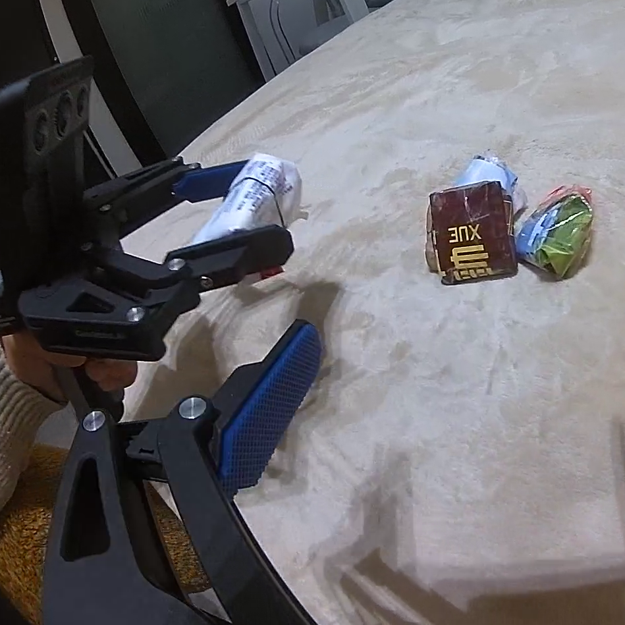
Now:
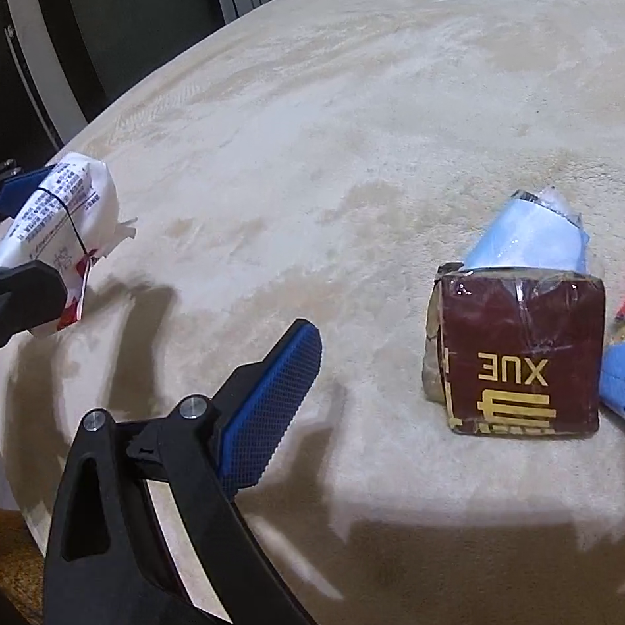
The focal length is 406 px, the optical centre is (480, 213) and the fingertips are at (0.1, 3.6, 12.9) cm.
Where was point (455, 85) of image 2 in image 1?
[449, 106]
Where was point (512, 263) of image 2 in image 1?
[464, 185]
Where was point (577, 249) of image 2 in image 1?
[504, 180]
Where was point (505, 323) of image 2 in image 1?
[459, 210]
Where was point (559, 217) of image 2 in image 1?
[492, 163]
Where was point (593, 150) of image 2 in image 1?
[530, 132]
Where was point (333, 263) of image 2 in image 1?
[377, 212]
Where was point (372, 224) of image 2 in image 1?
[399, 190]
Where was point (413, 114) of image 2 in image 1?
[422, 127]
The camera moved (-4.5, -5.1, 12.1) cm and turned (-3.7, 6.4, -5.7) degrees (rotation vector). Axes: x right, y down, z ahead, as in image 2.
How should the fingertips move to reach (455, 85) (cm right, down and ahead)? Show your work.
Same point in image 1: (449, 106)
Lens distortion: small
With the camera's turn undone = (449, 106) rotated by (3.7, -6.4, 5.7) degrees = (414, 71)
Shift in x = 414 − 455 = -41 px
Pixels from centre = 414 − 480 = -66 px
Depth = (focal length × move right − pixels from centre × move ahead) / shift = (406 × (-4.5) − (-66) × 12.1) / (-41) = (-1827 − (-798.6)) / (-41) = -1028.4 / (-41) = 25.1 cm
Right of the camera ≈ -1.6 cm
Down from the camera ≈ -8.2 cm
Offset = (right, down, depth) − fingertips = (-1.6, -8.2, 25.1) − (0.1, 3.6, 12.9) = (-1.7, -11.8, 12.2) cm
Between the fingers? no
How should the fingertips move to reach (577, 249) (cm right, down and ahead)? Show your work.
Same point in image 1: (504, 180)
Lens distortion: small
With the camera's turn undone = (504, 180) rotated by (3.7, -6.4, 5.7) degrees = (463, 154)
Shift in x = 463 − 577 = -114 px
Pixels from centre = 463 − 480 = -17 px
Depth = (focal length × move right − pixels from centre × move ahead) / shift = (406 × (-4.5) − (-17) × 12.1) / (-114) = (-1827 − (-205.7)) / (-114) = -1621.3 / (-114) = 14.2 cm
Right of the camera = (x − centre x) × depth / focal length = (577 − 480) × 14.2 / 406 = 3.4 cm
Down from the camera = (y − centre y) × depth / focal length = (249 − 213) × 14.2 / 406 = 1.3 cm
Offset = (right, down, depth) − fingertips = (3.4, 1.3, 14.2) − (0.1, 3.6, 12.9) = (3.3, -2.3, 1.3) cm
Between the fingers? no
